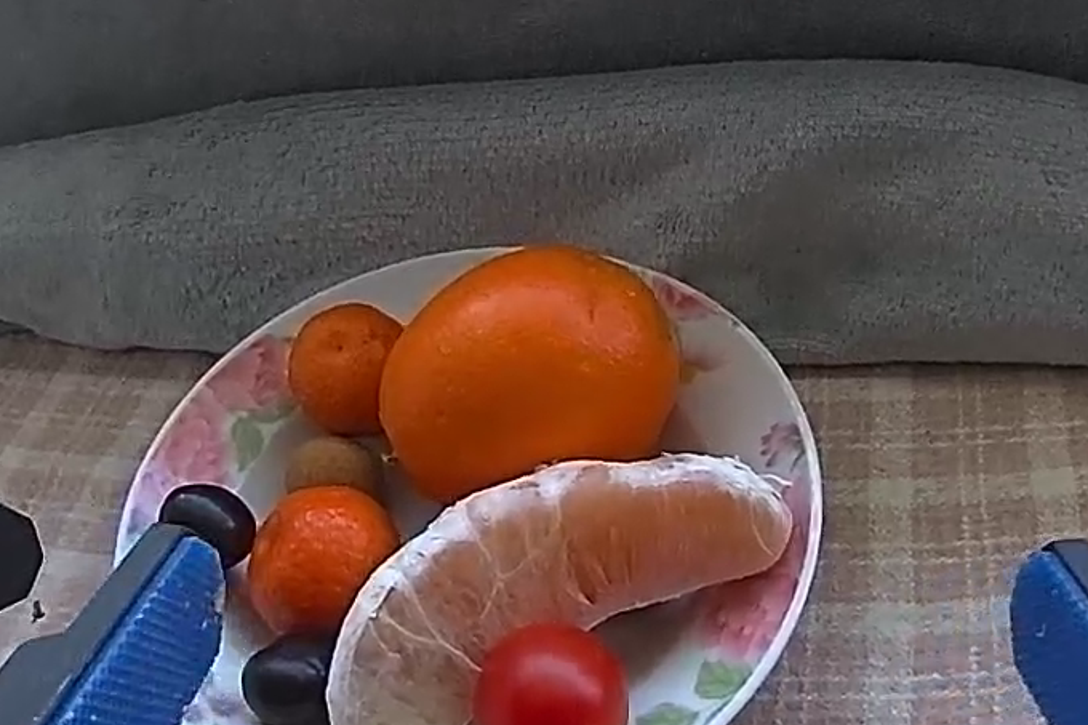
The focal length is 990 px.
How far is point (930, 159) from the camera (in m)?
0.262
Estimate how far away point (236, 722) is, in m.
0.193
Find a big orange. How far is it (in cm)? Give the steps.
Pixel: (544, 356)
Edge pixels: (380, 399), (673, 333)
Apparent size = sqrt((673 - 380)^2 + (399 - 333)^2) = 300 px
Actual size ≈ 7.2 cm
Depth = focal length * actual size / apparent size = 990 * 7.2 / 300 = 23.8 cm
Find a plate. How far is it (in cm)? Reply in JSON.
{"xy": [696, 658], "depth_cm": 19.9}
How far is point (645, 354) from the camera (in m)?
0.231
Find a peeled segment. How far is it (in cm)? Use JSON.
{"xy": [581, 543], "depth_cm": 19.8}
